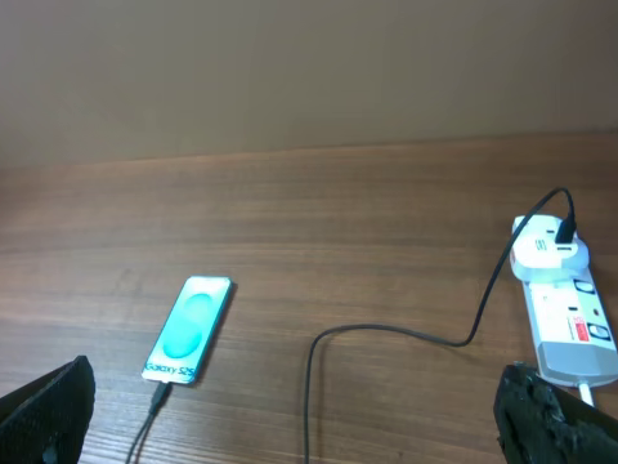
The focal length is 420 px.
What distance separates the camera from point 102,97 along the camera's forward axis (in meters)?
0.748

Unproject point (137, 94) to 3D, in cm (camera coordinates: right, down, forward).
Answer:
(-30.7, -24.5, 73.3)

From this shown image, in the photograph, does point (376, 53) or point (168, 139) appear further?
point (168, 139)

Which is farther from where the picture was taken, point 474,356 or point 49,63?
point 49,63

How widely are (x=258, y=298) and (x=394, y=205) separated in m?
0.241

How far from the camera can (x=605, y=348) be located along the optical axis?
15.65 inches

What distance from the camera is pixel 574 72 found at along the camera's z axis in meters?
0.611

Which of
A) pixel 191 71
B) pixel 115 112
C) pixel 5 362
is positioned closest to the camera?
pixel 5 362

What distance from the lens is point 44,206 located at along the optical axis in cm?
77.9

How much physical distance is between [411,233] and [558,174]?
9.29 inches

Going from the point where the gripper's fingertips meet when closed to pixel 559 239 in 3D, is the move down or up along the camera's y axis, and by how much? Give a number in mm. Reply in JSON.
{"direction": "up", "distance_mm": 27}

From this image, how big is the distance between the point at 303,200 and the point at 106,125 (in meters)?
0.434

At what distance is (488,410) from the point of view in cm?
39.5

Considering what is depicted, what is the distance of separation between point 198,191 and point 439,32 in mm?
453

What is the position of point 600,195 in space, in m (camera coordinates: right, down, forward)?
(0.388, -0.049, 0.564)

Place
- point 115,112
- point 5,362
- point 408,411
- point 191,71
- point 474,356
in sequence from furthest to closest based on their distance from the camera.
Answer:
point 115,112
point 191,71
point 5,362
point 474,356
point 408,411

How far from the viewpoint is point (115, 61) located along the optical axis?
692 mm

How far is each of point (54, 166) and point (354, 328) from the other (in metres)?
0.769

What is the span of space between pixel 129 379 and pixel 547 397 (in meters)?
0.497

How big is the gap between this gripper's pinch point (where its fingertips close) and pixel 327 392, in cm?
36.2

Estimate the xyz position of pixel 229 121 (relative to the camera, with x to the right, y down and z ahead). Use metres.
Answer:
(-0.143, -0.199, 0.749)

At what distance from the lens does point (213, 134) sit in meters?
0.773

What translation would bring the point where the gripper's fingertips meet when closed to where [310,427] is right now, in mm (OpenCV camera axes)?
(5, 157, 315)

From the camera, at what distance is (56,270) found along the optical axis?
64.1 cm

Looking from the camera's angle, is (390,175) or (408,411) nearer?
(408,411)

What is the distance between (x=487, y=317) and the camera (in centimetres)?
46.3

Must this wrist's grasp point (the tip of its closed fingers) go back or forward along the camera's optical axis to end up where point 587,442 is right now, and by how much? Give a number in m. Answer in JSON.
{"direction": "back", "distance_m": 0.027}
